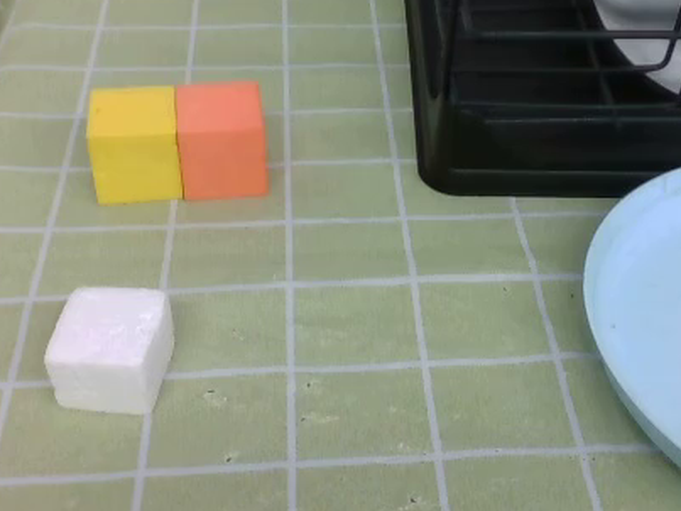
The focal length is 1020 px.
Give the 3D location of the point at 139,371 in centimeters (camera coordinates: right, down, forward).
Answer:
(-6.9, 4.0, 35.8)

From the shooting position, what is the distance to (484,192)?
464mm

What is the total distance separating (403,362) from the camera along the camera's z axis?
389mm

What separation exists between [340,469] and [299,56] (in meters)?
0.277

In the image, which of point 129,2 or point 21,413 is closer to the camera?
point 21,413

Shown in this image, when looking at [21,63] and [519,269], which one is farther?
[21,63]

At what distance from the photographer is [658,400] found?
37.0 cm

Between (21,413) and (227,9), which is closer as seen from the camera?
(21,413)

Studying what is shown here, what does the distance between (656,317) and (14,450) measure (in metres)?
0.245

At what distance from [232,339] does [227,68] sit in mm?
203

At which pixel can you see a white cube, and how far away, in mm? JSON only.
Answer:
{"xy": [108, 349], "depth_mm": 362}

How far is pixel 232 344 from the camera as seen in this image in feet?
1.305

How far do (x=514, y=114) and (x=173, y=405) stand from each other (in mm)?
197

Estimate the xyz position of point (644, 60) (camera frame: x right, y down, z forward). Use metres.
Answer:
(0.143, -0.092, 0.471)

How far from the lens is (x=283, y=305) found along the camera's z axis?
41.3cm

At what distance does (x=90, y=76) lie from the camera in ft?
1.787

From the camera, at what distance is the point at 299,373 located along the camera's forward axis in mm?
386

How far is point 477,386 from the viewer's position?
379mm
